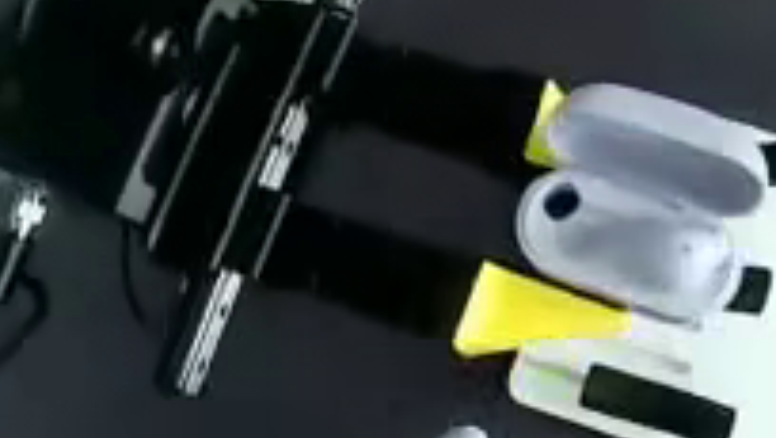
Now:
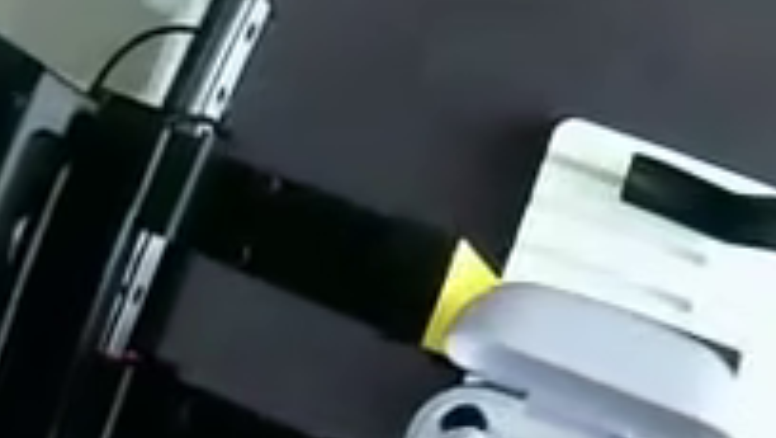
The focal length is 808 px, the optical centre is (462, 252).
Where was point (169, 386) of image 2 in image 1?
[313, 205]
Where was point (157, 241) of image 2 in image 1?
[304, 110]
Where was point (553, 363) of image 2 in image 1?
[619, 130]
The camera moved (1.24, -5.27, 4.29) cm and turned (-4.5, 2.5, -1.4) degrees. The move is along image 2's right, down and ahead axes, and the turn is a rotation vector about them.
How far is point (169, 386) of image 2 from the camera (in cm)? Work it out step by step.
Same point in image 1: (313, 205)
Lens distortion: too large to triangulate
Depth by eye ≈ 14.5 cm
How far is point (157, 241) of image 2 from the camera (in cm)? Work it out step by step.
Same point in image 1: (304, 110)
Lens distortion: too large to triangulate
Depth by eye ≈ 14.8 cm
